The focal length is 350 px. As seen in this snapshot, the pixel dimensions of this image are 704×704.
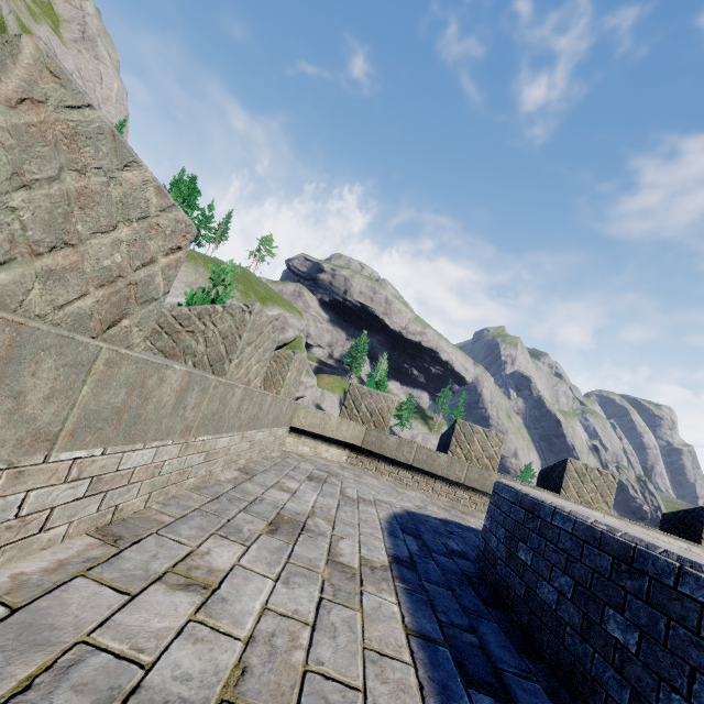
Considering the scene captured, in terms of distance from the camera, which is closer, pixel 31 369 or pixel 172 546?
pixel 31 369

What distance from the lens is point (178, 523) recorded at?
8.29 ft

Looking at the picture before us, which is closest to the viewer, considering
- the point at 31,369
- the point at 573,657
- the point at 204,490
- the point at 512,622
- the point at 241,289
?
the point at 31,369

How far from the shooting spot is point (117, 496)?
221 cm

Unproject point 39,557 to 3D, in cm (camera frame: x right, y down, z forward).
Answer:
(-151, 99, 170)

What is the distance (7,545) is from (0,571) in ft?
0.38

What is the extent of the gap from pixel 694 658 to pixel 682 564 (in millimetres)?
376

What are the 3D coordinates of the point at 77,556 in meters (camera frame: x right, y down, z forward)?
(-1.42, 1.05, 1.82)

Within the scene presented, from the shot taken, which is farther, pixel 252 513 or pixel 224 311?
pixel 224 311

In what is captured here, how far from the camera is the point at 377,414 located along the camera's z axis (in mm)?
9422

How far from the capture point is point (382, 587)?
2689 millimetres

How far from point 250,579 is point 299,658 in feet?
1.98

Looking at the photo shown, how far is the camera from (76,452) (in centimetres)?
175

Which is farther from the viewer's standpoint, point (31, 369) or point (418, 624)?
point (418, 624)

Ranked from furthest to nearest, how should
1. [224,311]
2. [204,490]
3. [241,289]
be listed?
1. [241,289]
2. [224,311]
3. [204,490]

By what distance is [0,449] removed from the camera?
1341 mm

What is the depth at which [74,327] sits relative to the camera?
1812 mm

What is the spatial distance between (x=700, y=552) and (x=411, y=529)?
12.8 feet

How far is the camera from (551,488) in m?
9.40

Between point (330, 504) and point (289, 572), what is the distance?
221 centimetres

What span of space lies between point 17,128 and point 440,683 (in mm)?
3078

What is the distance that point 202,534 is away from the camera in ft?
8.12

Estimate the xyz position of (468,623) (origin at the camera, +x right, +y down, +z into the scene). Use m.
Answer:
(0.85, 1.98, 2.57)
